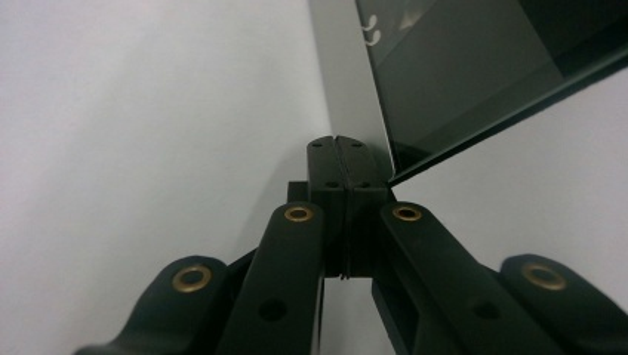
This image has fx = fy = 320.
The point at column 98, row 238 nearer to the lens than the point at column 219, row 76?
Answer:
Yes.
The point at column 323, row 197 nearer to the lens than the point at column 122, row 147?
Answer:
Yes.
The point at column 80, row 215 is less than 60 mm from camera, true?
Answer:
No.
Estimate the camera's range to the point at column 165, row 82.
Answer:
Approximately 116 mm.
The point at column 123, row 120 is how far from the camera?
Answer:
Approximately 109 mm.
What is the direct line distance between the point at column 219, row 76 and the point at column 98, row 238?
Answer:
Approximately 68 mm.
